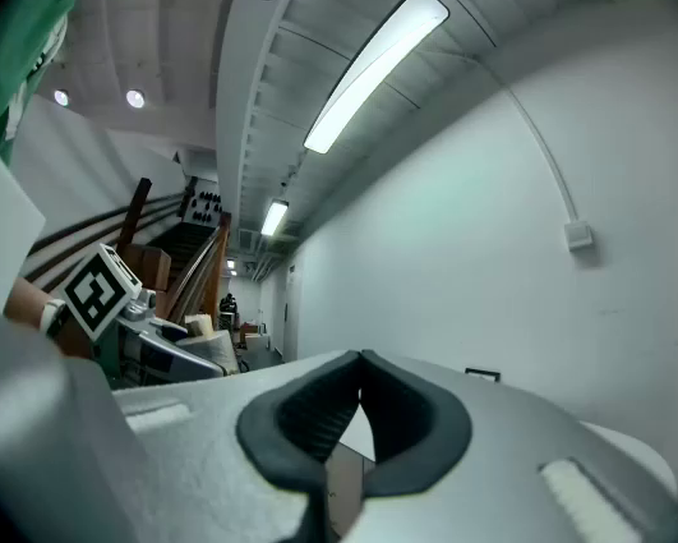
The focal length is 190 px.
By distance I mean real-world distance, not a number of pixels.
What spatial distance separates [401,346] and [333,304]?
977 mm

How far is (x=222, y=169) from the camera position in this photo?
169.0cm

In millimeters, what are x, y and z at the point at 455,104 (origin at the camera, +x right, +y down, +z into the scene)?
(719, -1066, 835)

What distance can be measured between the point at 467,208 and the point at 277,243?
407.5cm

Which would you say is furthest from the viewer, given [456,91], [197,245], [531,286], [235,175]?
[197,245]

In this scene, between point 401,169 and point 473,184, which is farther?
point 401,169

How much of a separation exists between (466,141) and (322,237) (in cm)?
197.8

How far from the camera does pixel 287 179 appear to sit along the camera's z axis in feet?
7.336

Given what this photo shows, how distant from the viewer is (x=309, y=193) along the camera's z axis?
2512 mm

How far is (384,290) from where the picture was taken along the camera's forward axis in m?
1.292

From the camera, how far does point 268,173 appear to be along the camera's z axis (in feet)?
6.936

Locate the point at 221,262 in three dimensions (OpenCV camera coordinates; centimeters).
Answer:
(-166.4, -10.5, 255.8)

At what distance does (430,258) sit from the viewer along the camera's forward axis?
0.973 m

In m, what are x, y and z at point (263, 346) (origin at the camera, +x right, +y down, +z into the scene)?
(-2.228, 2.219, 5.438)

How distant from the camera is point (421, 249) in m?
1.038

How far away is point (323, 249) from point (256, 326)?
201.29 inches

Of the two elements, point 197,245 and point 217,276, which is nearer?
point 217,276

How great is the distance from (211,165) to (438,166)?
6454 mm

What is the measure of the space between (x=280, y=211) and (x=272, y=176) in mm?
440

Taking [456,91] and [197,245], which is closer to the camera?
[456,91]

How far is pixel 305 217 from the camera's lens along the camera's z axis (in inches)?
127.68

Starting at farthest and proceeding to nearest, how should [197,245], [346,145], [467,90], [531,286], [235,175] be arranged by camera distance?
[197,245] → [235,175] → [346,145] → [467,90] → [531,286]

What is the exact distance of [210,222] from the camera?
5862mm
